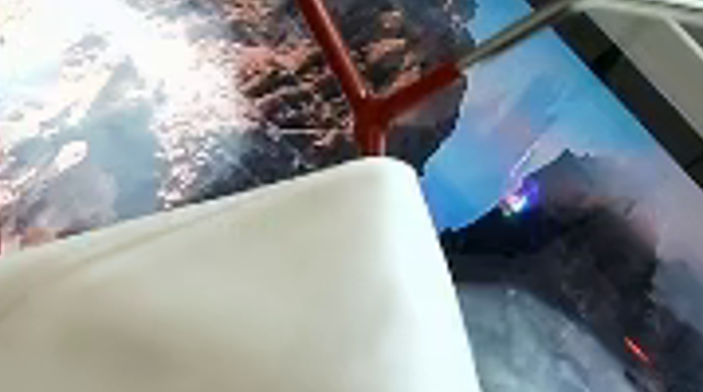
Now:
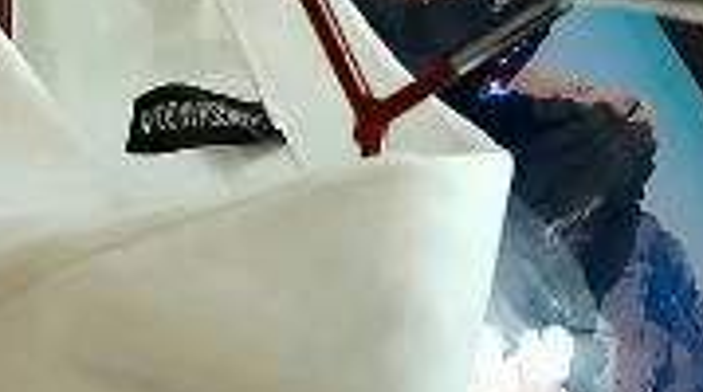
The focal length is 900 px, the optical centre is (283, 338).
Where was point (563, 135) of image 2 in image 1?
[561, 237]
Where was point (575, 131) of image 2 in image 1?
[572, 232]
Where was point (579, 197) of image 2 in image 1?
[585, 293]
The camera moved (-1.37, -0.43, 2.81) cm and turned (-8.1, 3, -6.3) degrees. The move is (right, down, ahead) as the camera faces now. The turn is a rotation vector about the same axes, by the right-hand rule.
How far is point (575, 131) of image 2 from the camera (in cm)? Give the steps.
In image 1: (572, 232)
Lens distortion: small
Corrected for the turn = (572, 232) rotated by (8.1, -3, 6.3) degrees = (544, 133)
Shift in x = 544 - 575 = -31 px
Pixels from centre = 544 - 283 = 261 px
Depth = (focal length * move right - pixels from centre * move ahead) / shift = (900 * (-1.37) - 261 * 2.81) / (-31) = (-1233 - 733.41) / (-31) = -1966.41 / (-31) = 63.4 cm
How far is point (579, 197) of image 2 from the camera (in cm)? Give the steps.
In image 1: (585, 293)
Lens distortion: small
Corrected for the turn = (585, 293) rotated by (8.1, -3, 6.3) degrees = (547, 197)
Shift in x = 547 - 579 = -32 px
Pixels from centre = 547 - 283 = 264 px
Depth = (focal length * move right - pixels from centre * move ahead) / shift = (900 * (-1.37) - 264 * 2.81) / (-32) = (-1233 - 741.84) / (-32) = -1974.84 / (-32) = 61.7 cm
